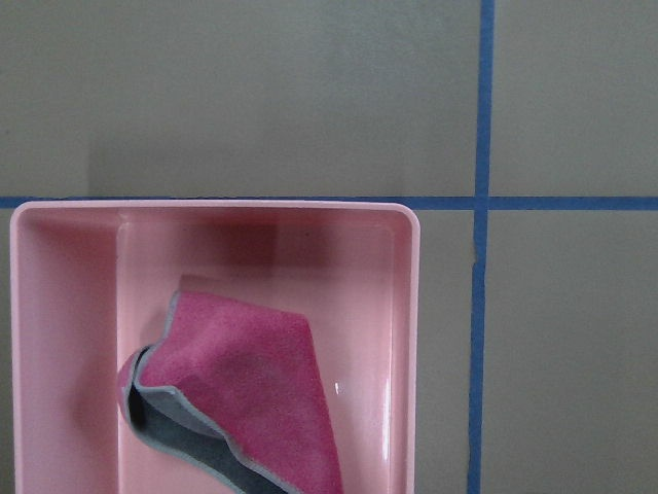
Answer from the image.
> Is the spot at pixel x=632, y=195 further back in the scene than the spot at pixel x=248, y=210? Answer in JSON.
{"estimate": true}
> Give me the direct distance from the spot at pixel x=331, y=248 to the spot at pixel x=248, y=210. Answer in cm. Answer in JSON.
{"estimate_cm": 9.1}
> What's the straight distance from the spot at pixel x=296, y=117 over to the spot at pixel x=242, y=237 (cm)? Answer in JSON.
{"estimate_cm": 10.3}
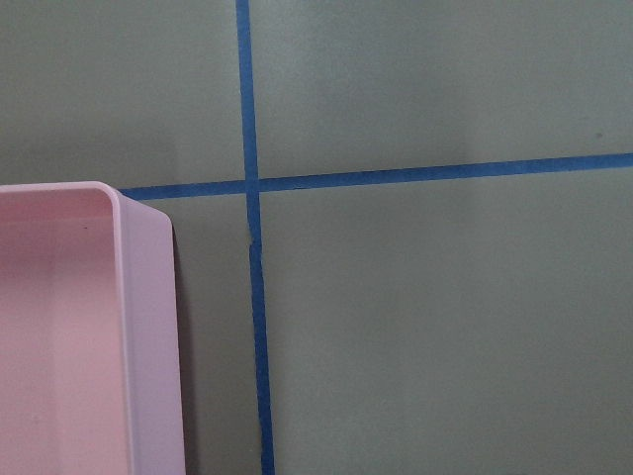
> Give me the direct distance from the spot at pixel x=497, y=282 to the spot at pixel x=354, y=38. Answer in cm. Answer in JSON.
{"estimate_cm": 21.7}
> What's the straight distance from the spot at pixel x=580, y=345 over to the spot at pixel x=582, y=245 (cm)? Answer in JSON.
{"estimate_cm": 7.5}
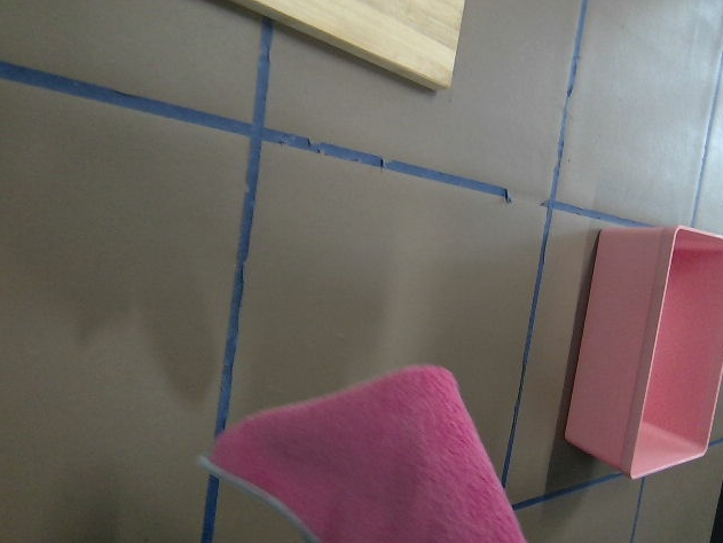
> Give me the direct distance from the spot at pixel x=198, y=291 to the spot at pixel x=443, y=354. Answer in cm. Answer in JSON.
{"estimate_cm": 28.6}
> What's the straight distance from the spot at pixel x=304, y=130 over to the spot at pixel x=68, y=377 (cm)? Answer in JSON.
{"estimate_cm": 25.7}
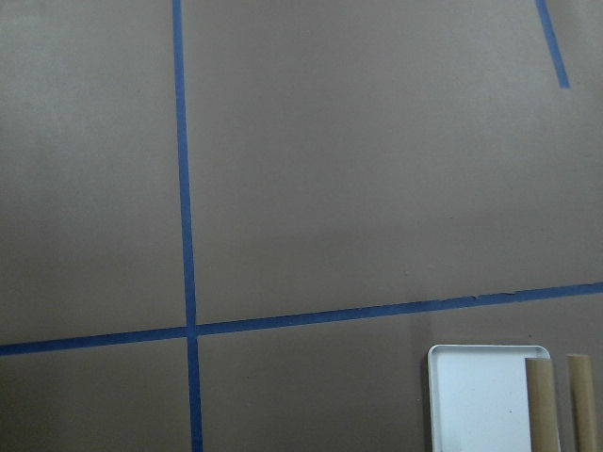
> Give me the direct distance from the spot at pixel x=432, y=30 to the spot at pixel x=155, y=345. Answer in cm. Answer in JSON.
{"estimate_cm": 43.2}
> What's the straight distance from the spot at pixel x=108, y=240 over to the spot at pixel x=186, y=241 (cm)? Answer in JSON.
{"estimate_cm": 7.7}
